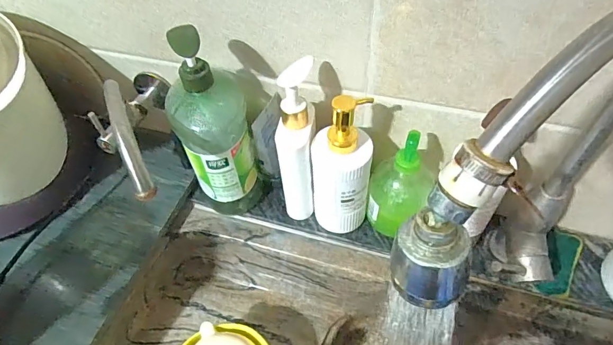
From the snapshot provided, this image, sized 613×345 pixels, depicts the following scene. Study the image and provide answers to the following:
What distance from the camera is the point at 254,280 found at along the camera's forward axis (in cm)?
63.5

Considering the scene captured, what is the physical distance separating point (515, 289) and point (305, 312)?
0.966ft

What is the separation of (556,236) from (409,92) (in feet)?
0.960

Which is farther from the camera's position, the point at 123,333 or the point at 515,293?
the point at 123,333

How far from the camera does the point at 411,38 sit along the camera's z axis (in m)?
0.429

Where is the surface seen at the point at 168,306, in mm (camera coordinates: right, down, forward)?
(-220, 213, 646)

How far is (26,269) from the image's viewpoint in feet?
1.790

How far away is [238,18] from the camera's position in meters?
0.482

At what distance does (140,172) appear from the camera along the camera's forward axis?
38.0 cm

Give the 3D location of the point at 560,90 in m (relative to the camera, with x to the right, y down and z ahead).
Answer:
(0.126, -0.041, 0.201)

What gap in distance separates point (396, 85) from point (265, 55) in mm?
166

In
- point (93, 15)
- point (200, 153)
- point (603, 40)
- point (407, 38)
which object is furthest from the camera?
point (93, 15)

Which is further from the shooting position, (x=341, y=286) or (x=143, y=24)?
(x=341, y=286)

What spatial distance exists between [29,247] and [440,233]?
0.549 meters

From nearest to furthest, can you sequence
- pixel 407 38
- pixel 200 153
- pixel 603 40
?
pixel 603 40, pixel 407 38, pixel 200 153

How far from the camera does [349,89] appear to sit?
50.5 centimetres

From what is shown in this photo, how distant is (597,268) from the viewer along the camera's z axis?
532mm

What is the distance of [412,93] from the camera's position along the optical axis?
18.82 inches

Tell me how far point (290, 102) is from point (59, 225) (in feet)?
1.288

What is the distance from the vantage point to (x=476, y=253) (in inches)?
21.80

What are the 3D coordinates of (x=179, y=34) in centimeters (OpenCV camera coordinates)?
(-13.2, -14.3, 42.0)

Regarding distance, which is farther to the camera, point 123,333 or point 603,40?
point 123,333

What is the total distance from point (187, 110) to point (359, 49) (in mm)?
207
